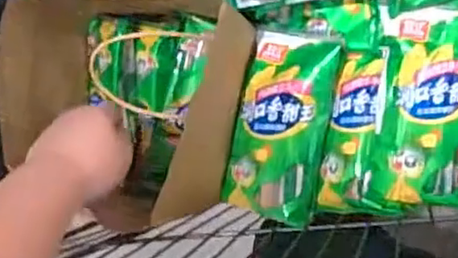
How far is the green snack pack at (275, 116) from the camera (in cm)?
65.9
